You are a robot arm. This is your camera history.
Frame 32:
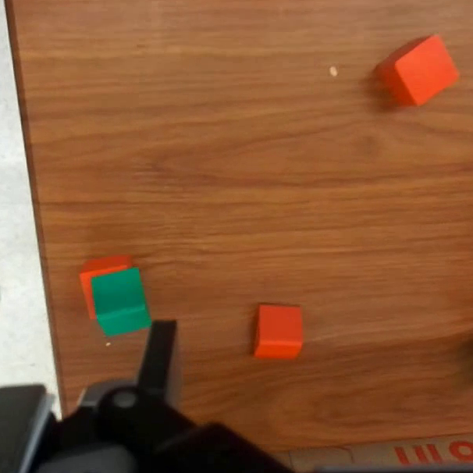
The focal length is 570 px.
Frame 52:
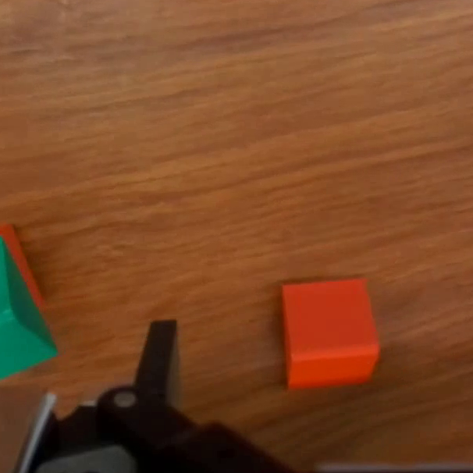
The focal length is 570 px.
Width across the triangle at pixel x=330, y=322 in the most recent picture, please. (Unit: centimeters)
3.1cm
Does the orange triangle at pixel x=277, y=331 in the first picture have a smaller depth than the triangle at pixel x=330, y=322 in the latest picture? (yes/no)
no
